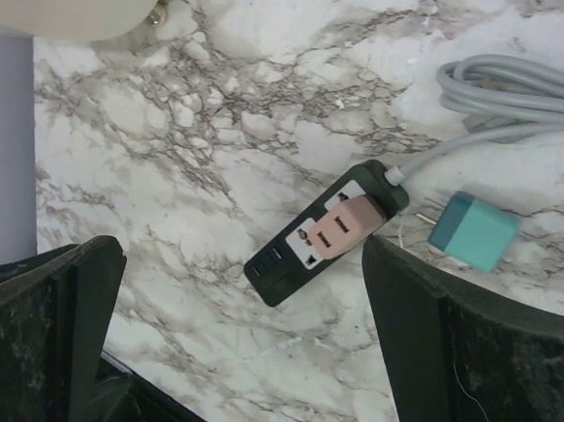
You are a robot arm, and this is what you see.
[request] Of the black power strip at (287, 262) and the teal plug, how many sit further left in the photo than the teal plug: none or one?
[reply] One
[request] Turned a quarter turn counterclockwise, would the black power strip sit above the teal plug in the picture?
[reply] No
